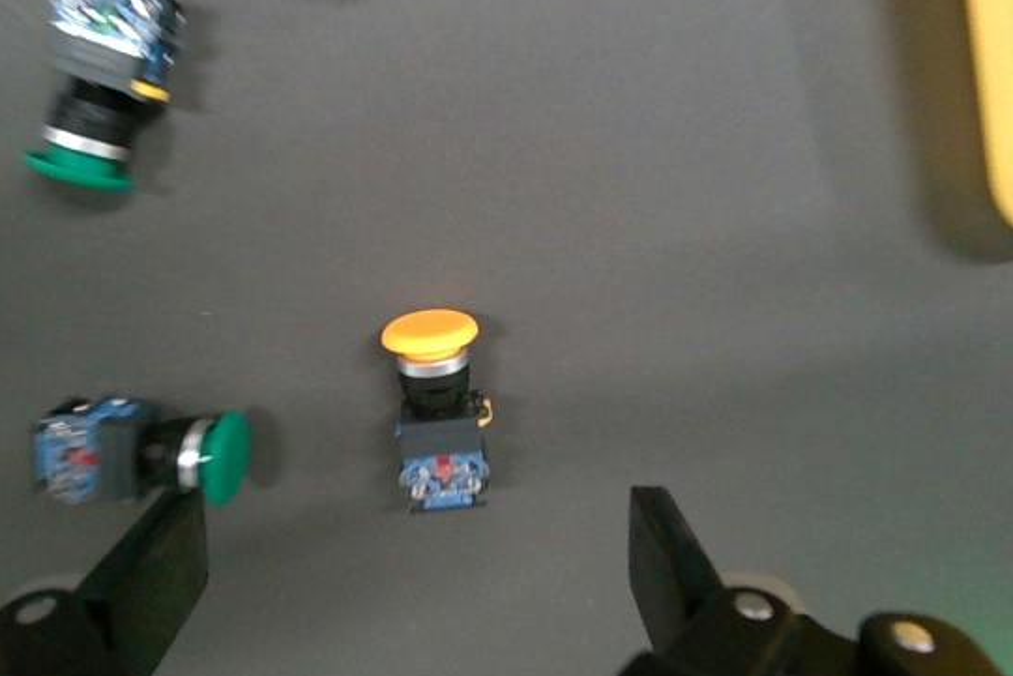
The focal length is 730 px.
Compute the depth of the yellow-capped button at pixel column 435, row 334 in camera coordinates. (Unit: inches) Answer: The yellow-capped button at pixel column 435, row 334 sits about 11.4 in away.
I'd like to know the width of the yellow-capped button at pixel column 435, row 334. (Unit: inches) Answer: Close to 1.5 in.
